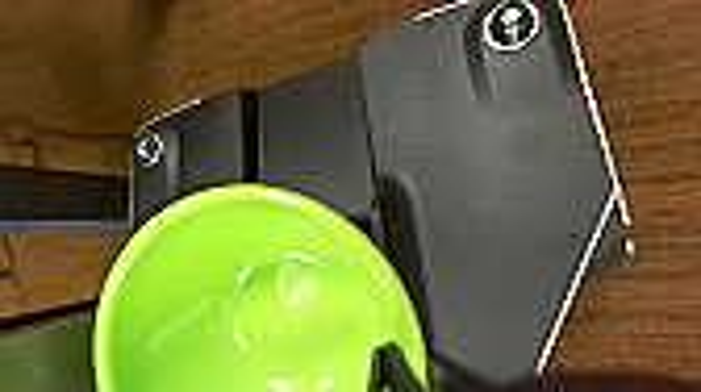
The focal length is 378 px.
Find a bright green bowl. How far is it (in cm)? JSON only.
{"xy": [257, 297], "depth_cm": 16.8}
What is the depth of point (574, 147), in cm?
36.6
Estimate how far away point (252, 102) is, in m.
0.575
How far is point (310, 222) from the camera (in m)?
0.146
